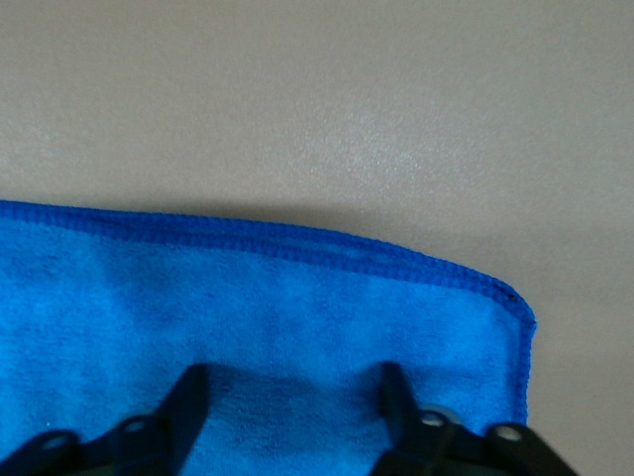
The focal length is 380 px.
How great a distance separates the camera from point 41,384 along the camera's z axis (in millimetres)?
142

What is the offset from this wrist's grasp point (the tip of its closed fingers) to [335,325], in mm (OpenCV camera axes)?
(17, -28, -21)

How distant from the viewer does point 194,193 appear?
0.468 feet

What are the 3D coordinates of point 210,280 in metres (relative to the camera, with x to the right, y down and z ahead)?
(-0.040, 0.015, 0.141)

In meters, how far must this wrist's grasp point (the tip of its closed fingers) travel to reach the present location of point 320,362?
0.03

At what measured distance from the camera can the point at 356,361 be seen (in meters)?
0.14

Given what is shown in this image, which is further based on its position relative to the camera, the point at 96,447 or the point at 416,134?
the point at 416,134

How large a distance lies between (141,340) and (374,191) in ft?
0.34

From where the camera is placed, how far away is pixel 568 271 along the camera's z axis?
15.0 centimetres

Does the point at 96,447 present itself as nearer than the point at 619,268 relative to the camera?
Yes

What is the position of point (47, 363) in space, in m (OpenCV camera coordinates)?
(-0.101, 0.046, 0.141)

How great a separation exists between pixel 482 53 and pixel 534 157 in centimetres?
4.4

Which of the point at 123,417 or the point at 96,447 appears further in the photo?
the point at 123,417

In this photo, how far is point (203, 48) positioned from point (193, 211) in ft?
0.20

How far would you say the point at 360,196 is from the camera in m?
0.14

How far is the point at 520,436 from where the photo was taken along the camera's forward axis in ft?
0.33

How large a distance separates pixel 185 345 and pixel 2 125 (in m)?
0.10

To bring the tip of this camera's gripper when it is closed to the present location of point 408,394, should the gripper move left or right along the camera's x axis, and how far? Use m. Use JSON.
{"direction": "right", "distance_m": 0.041}

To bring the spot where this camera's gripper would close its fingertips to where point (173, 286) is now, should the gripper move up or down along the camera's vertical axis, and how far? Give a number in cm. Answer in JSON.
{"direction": "up", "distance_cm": 4.3}

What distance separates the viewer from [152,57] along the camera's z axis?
0.14 metres

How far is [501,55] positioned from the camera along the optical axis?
0.468 ft

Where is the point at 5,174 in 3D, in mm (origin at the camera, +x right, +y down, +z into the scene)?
(-115, -24, 139)

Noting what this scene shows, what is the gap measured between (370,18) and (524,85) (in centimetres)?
6.3

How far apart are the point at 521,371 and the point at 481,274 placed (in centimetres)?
4.1

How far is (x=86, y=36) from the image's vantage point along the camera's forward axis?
0.14m
